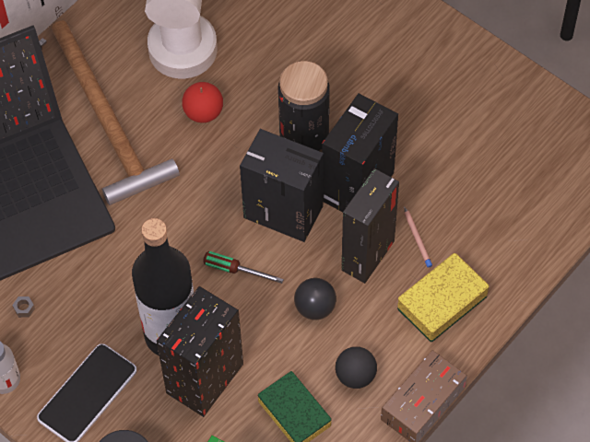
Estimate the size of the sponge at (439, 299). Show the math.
Physical size ≈ 11.4 cm
Edge pixels: (411, 323), (474, 271)
Size in the image = √((474 - 411)² + (323 - 271)²) = 82 px
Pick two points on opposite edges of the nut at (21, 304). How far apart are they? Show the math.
Physical size ≈ 3.3 cm
Edge pixels: (18, 297), (29, 317)
Size in the image = √((29 - 18)² + (317 - 297)²) = 23 px
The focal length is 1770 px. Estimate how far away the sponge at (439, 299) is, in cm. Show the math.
Distance from the camera = focal length · physical size / size in the image = 1770 · 11.4 / 82 = 246.1 cm
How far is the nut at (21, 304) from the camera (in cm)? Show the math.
Distance from the camera = focal length · physical size / size in the image = 1770 · 3.3 / 23 = 254.0 cm
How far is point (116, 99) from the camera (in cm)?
263.3
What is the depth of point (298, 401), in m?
2.37
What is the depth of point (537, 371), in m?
3.42
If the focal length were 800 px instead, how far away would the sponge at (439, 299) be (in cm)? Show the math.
Distance from the camera = focal length · physical size / size in the image = 800 · 11.4 / 82 = 111.2 cm
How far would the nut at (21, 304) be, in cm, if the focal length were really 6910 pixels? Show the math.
Distance from the camera = focal length · physical size / size in the image = 6910 · 3.3 / 23 = 991.4 cm
